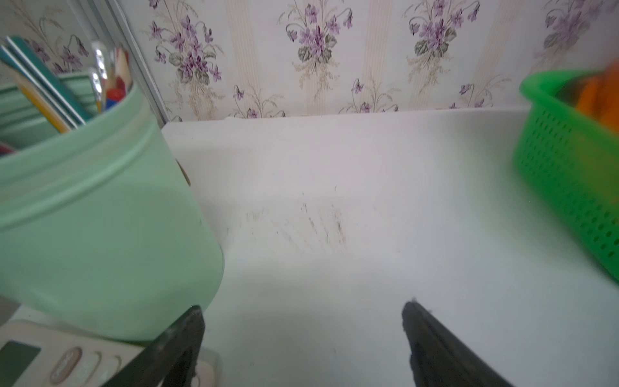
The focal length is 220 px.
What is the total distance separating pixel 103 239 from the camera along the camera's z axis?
10.7 centimetres

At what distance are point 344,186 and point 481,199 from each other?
0.162 meters

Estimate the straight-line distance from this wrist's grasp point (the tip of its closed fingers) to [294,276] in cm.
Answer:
11.2

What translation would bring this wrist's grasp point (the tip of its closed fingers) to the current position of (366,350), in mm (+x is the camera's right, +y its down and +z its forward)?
(46, 61, 67)

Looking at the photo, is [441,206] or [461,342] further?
[441,206]

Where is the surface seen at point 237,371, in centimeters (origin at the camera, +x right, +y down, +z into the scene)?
(-4.9, 12.2, 15.7)

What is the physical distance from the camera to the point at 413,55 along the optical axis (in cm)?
39.4

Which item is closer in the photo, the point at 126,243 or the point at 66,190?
the point at 66,190

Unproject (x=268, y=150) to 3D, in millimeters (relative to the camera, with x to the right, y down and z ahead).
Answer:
(-60, -61, 349)

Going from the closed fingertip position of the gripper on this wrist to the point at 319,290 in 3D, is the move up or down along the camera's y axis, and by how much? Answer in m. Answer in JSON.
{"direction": "down", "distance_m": 0.033}

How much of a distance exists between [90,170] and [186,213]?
69 mm

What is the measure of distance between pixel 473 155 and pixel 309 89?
29.5 cm

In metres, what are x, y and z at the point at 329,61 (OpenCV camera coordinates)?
(0.043, -0.221, 0.397)

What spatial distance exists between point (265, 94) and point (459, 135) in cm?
35.1

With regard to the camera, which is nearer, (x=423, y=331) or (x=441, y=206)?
(x=423, y=331)

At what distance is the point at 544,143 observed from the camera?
0.237 metres

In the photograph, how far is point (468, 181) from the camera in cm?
27.9

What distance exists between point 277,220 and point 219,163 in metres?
0.146

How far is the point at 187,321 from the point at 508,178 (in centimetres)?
36.9

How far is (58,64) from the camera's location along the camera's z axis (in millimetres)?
285

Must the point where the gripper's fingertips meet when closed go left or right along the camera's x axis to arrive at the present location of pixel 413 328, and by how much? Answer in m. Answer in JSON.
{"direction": "right", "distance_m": 0.043}

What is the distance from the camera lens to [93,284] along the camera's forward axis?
0.378 ft

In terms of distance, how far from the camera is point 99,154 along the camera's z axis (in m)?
0.094

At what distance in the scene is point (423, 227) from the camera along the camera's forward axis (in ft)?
0.770

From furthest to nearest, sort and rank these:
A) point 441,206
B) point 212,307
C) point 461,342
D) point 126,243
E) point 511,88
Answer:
point 511,88, point 441,206, point 212,307, point 126,243, point 461,342

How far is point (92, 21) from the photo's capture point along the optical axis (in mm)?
318

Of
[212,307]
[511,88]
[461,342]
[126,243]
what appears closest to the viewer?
[461,342]
